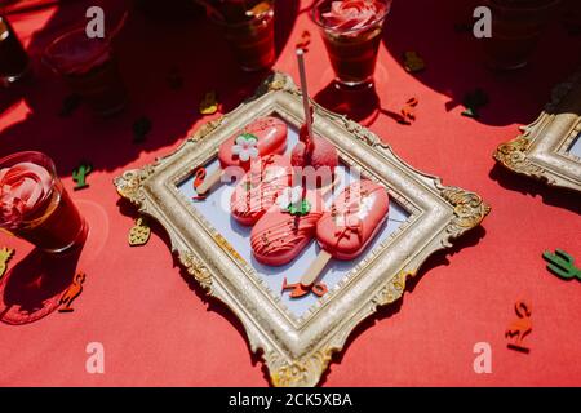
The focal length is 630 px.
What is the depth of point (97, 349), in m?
0.553
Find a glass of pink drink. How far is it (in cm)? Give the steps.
Pixel: (88, 70)
Edges: (61, 36), (122, 109)
Size in the image = √((122 − 61)² + (109 − 36)²) = 95 px
Physical size ≈ 10.1 cm
Depth = focal length × physical size / size in the image = 630 × 10.1 / 95 = 67.0 cm
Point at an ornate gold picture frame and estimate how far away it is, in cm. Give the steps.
Pixel: (257, 292)
Edges: (120, 194), (451, 245)
Size in the image = √((451 − 120)² + (245 − 194)²) = 335 px
Physical size ≈ 29.5 cm
Depth = focal length × physical size / size in the image = 630 × 29.5 / 335 = 55.5 cm
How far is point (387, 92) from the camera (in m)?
0.680
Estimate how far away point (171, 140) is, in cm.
68.4
